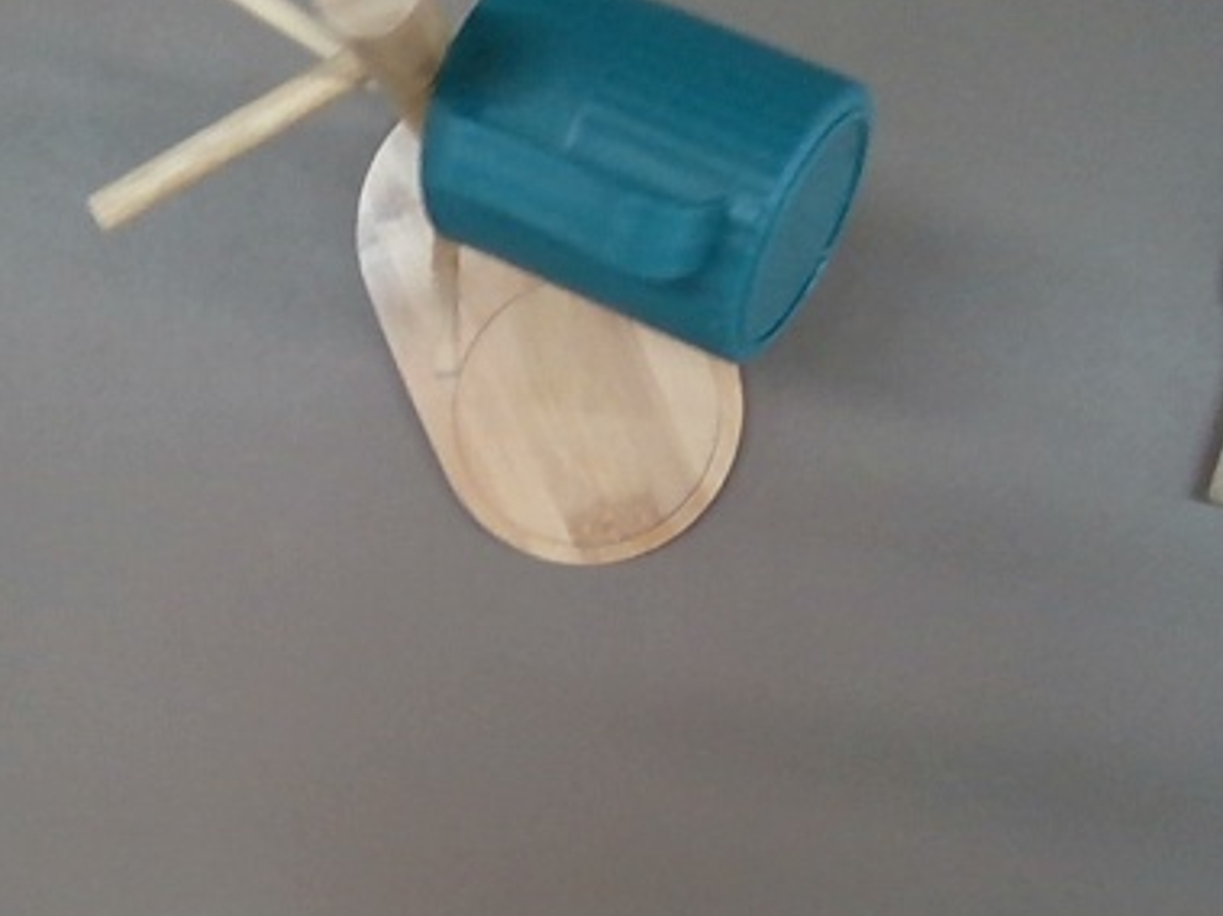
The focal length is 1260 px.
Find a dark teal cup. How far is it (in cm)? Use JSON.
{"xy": [640, 156], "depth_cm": 29.4}
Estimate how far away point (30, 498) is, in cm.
59.8
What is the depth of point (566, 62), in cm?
29.8
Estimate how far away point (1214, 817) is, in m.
0.589
